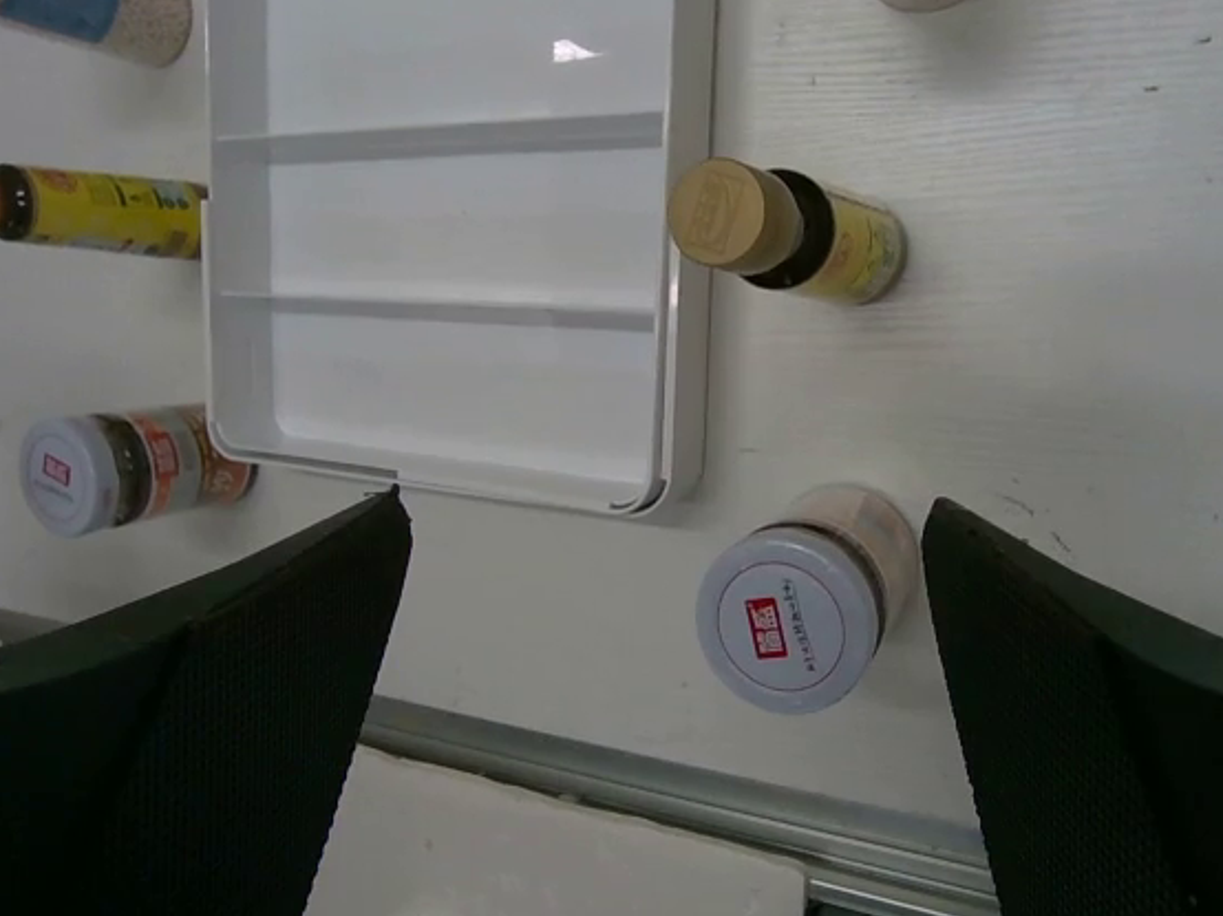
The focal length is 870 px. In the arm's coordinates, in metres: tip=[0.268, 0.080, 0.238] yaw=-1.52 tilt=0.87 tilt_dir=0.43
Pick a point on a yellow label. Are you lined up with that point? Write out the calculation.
Yellow label: at (89, 210)
Where the gripper would land if lowered straight down: (906, 412)
Offset right in the picture: about -0.388 m
Offset up in the picture: about 0.090 m
Picture right, in the arm's axes = (cos(yaw), sin(yaw)) = (cos(-1.52), sin(-1.52)) = (0.051, -0.999)
Picture up, in the arm's axes = (-sin(yaw), cos(yaw)) = (0.999, 0.051)
Move = offset right * picture right + offset up * picture up = -0.388 * (0.051, -0.999) + 0.090 * (0.999, 0.051) = (0.070, 0.392) m
New position = tip + move = (0.268, 0.080) + (0.070, 0.392) = (0.338, 0.472) m
Length of the move = sqrt(0.070^2 + 0.392^2) = 0.398 m
Lined up (within 0.02 m)? 0.398 >= 0.02, so no
